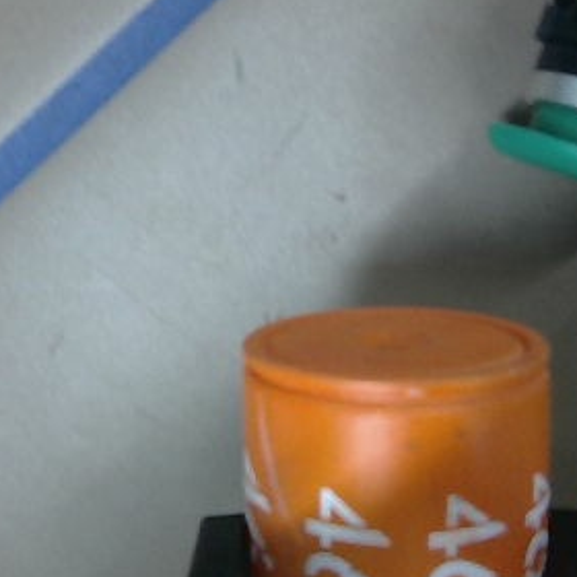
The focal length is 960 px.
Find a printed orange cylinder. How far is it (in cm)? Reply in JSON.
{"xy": [396, 421], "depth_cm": 12.5}
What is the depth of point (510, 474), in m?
0.131
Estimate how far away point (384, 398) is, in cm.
12.5
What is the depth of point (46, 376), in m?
0.228
